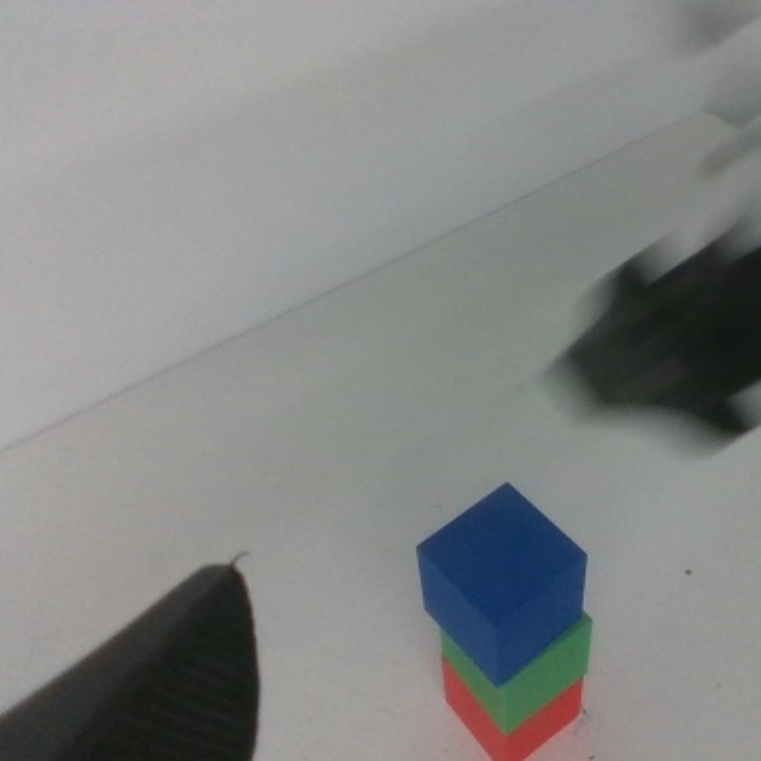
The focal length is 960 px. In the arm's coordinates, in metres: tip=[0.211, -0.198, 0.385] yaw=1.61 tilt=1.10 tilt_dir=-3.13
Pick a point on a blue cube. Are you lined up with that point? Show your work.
Blue cube: pixel (499, 561)
Where the gripper would land if it went straight down: below the image
Error right in the image ~ -0.002 m
Error up in the image ~ 0.156 m
Image right, in the arm's axes = (cos(yaw), sin(yaw)) = (cos(1.61), sin(1.61)) = (-0.039, 0.999)
Image up, in the arm's axes = (-sin(yaw), cos(yaw)) = (-0.999, -0.039)
Move = error right * image right + error up * image up = -0.002 * (-0.039, 0.999) + 0.156 * (-0.999, -0.039) = (-0.156, -0.008) m
Target = tip + move = (0.211, -0.198) + (-0.156, -0.008) = (0.055, -0.206) m
Length of the move = sqrt((-0.156)**2 + (-0.008)**2) = 0.156 m
Lined up (within 0.02 m)? 0.156 >= 0.02, so no
